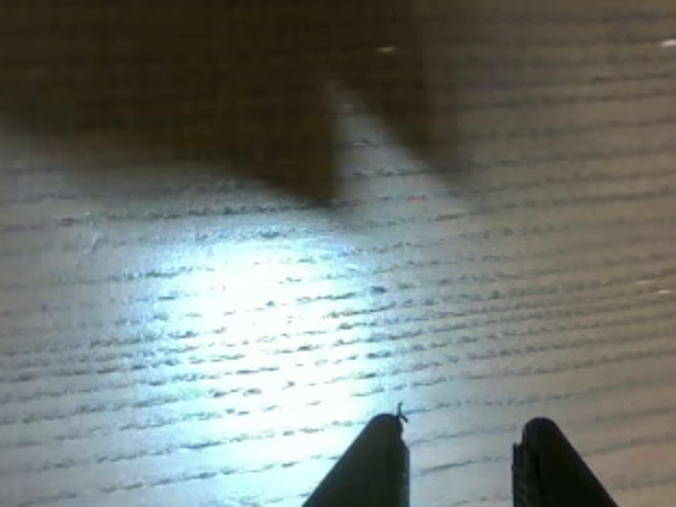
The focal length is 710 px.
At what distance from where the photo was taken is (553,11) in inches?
4.38

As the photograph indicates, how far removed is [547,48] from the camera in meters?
0.11

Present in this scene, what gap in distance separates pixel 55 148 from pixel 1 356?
3.8cm

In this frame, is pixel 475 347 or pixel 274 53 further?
pixel 475 347

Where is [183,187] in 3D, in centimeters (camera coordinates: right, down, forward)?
(-2.4, -1.1, 11.8)

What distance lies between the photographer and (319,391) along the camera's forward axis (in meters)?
0.14

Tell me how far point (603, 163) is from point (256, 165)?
62mm

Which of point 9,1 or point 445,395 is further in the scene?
point 445,395

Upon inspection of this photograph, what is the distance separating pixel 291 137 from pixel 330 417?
0.187 feet

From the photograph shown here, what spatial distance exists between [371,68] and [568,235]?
0.05m

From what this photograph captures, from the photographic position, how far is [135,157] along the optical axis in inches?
4.53

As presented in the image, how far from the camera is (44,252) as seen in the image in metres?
0.12

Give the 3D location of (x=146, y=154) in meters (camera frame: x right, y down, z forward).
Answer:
(-0.029, -0.016, 0.115)

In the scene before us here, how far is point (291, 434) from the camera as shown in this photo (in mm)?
143

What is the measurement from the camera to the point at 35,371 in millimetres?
130

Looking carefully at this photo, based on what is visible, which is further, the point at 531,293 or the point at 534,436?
the point at 531,293

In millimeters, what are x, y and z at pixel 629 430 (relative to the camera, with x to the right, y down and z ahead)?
(67, 41, 155)

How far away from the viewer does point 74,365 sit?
130 mm

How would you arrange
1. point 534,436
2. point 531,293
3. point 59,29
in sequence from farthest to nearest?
point 531,293 → point 59,29 → point 534,436

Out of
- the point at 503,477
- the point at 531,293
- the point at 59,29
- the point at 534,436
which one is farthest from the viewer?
the point at 503,477

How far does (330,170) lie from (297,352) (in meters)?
0.04

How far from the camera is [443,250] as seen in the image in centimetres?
12.9

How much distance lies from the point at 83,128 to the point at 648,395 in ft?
0.41
